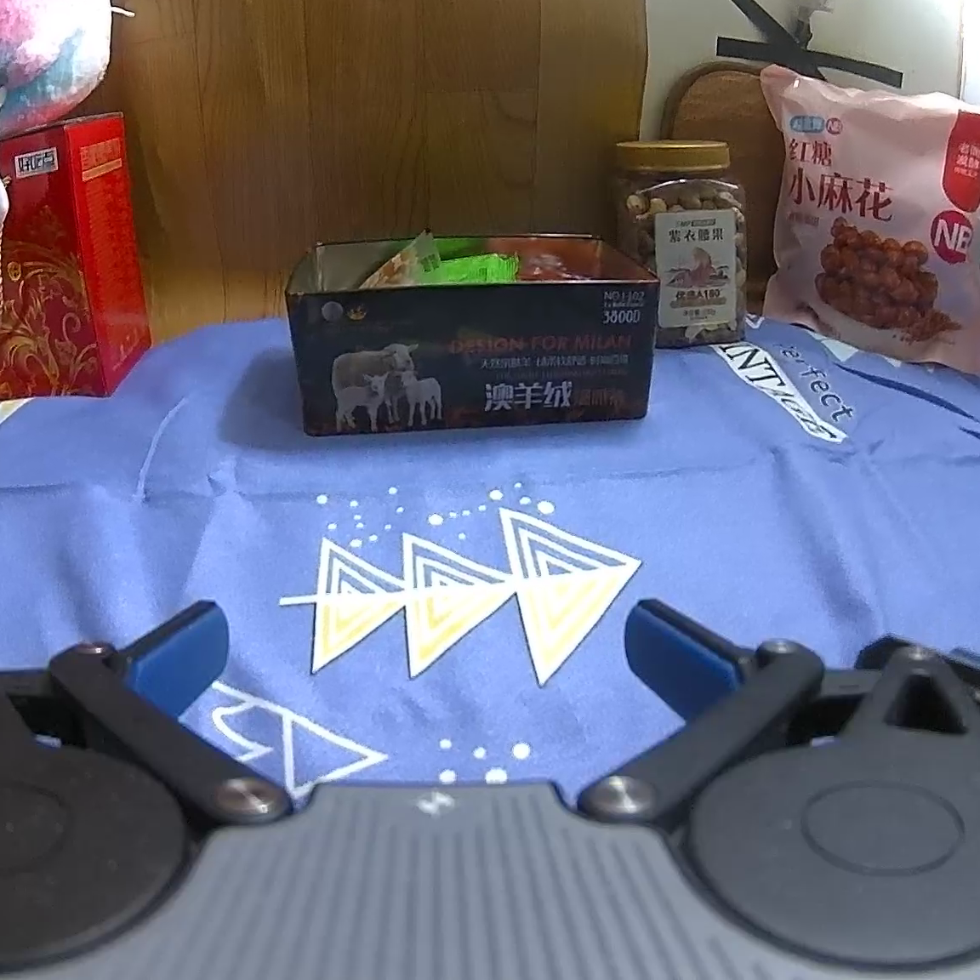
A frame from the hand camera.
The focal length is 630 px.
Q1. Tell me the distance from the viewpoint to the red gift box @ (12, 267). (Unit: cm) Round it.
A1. 35

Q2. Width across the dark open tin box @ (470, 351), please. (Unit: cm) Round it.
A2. 20

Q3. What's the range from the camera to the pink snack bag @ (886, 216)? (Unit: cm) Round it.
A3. 38

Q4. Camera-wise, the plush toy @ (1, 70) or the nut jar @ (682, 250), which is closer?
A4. plush toy

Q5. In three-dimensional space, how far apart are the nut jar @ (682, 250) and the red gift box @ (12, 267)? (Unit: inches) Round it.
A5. 19

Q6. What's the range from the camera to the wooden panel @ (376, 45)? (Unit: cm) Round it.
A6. 40

